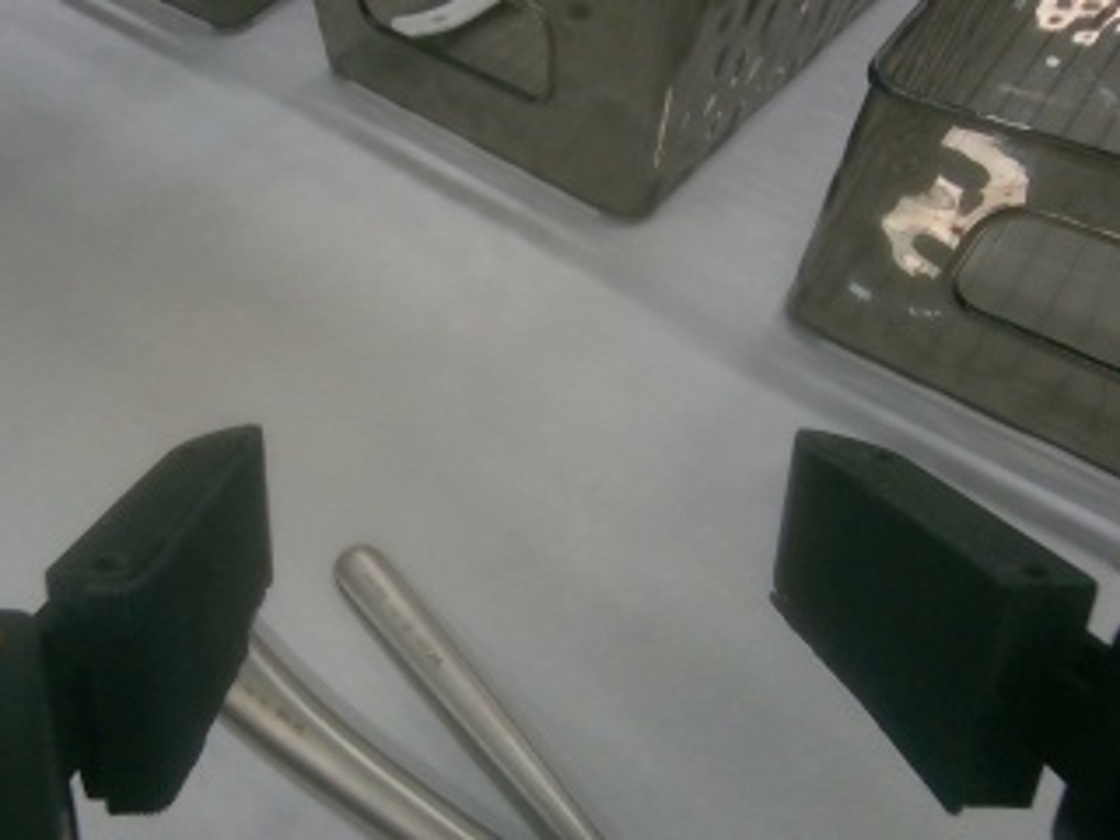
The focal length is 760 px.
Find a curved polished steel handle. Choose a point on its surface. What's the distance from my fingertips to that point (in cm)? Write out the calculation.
Where the fingertips would meet: pixel (514, 464), depth ≈ 11.2 cm
Curved polished steel handle: pixel (278, 708), depth ≈ 16.9 cm
Forward = object depth - fingertip depth = 16.9 - 11.2 = 5.7 cm
Right of the fingertips ≈ -4.8 cm
Down from the fingertips ≈ 5.8 cm
Total distance = √(forward² + right² + down²) = √(5.7² + (-4.8)² + 5.8²) = 9.4 cm
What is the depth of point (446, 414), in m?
0.21
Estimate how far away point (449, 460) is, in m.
0.20
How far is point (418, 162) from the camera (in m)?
0.27
